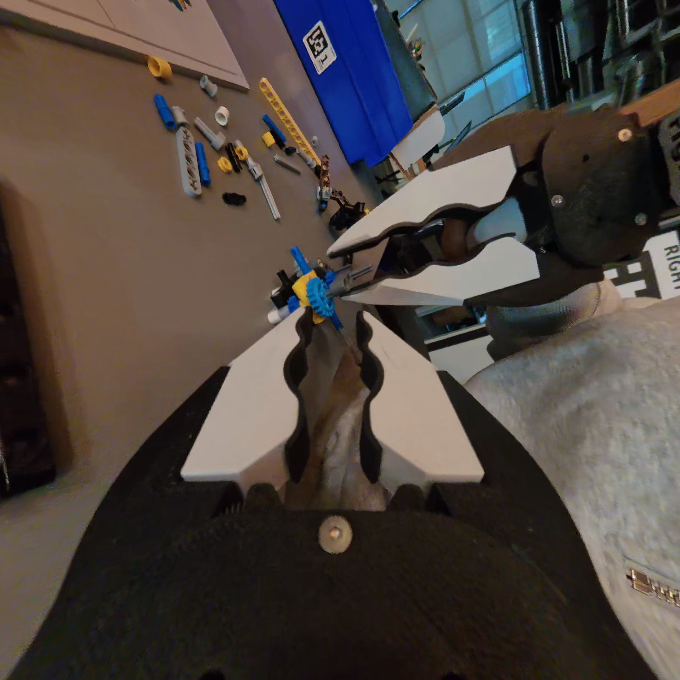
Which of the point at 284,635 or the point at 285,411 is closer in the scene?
the point at 284,635

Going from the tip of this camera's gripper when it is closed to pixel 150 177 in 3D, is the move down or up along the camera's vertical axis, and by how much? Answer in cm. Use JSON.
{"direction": "up", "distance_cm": 5.7}

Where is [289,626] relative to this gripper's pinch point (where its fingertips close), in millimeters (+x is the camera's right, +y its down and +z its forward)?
(-7, 55, -112)

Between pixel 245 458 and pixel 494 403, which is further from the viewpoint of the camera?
pixel 494 403

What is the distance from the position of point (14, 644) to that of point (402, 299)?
0.161 m

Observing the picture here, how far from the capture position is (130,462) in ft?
0.217

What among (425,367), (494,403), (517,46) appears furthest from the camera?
(517,46)

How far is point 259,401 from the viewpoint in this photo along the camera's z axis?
0.082m

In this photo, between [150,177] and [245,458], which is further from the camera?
[150,177]

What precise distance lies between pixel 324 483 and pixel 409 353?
0.333 feet

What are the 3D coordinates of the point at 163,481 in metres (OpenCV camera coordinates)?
(-0.038, 0.031, 0.062)

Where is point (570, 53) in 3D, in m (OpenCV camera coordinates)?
(2.907, -3.618, 3.605)

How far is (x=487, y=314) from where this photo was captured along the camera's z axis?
299mm

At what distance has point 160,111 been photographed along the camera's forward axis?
13.9cm

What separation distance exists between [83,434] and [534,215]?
208mm

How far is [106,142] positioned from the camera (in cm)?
11.2

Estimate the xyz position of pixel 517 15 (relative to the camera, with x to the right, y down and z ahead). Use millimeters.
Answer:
(2505, -4573, 4024)

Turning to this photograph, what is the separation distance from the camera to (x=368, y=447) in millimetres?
75

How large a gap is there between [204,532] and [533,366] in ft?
0.823

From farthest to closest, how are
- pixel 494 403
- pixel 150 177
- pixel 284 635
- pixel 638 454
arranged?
1. pixel 494 403
2. pixel 638 454
3. pixel 150 177
4. pixel 284 635

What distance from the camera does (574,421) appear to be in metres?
0.177

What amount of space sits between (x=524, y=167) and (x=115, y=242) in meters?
0.187

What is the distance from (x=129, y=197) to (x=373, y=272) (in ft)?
0.845

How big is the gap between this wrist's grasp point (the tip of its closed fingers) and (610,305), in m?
0.238

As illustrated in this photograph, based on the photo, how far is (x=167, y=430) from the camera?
73 millimetres

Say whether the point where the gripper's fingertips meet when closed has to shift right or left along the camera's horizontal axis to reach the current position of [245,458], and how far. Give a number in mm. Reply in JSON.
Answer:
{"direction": "left", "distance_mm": 22}

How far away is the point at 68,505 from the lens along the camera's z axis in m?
0.074
